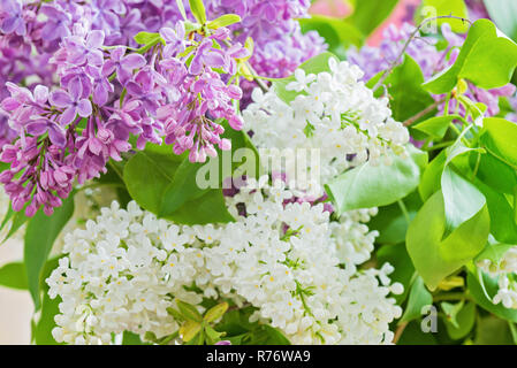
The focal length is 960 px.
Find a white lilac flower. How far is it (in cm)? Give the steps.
Location: (227, 269)
Endpoints: (54, 273), (400, 286)
Size in pixels = √((400 - 54)² + (286 - 273)²) = 346 px
Actual size ≈ 15.9 cm
Depth = focal length × actual size / size in pixels = 960 × 15.9 / 346 = 44.1 cm
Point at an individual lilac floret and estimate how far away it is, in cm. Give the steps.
Location: (71, 102)
Endpoints: (69, 83), (74, 119)
Size in pixels = √((74 - 69)² + (119 - 83)²) = 36 px
Actual size ≈ 1.5 cm
Depth = focal length × actual size / size in pixels = 960 × 1.5 / 36 = 40.0 cm
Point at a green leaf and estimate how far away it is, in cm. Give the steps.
Location: (43, 243)
Endpoints: (35, 309), (71, 193)
Size in pixels = √((71 - 35)² + (309 - 193)²) = 121 px
Actual size ≈ 6.3 cm
Depth = focal length × actual size / size in pixels = 960 × 6.3 / 121 = 50.0 cm
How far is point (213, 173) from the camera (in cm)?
44.4
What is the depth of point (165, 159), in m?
0.46
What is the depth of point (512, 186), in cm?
44.1
